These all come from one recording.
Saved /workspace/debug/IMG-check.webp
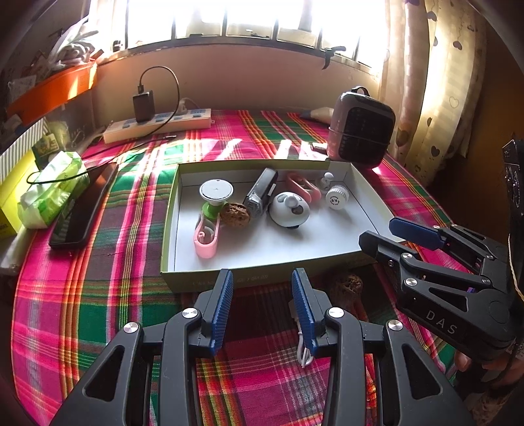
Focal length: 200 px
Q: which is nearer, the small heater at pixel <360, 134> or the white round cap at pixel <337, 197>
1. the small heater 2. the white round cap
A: 2.
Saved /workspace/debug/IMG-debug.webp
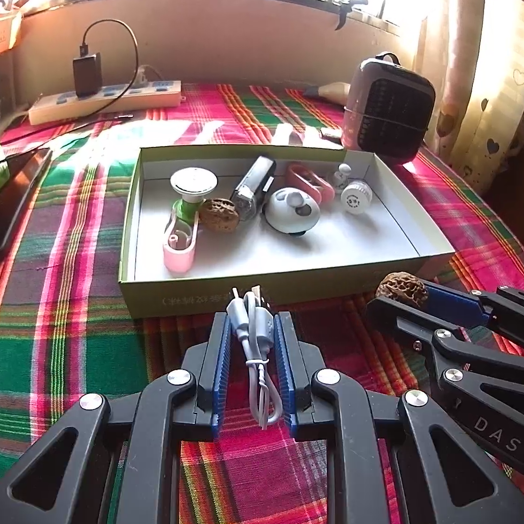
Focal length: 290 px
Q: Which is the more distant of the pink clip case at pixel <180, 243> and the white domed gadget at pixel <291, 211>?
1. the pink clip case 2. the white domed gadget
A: 2.
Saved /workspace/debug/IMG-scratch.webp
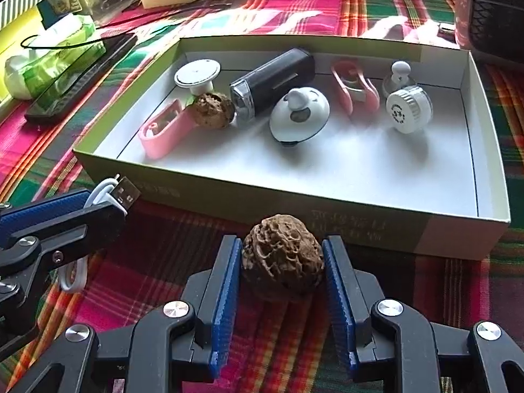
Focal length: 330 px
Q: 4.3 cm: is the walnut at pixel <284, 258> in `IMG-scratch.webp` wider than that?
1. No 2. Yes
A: 1.
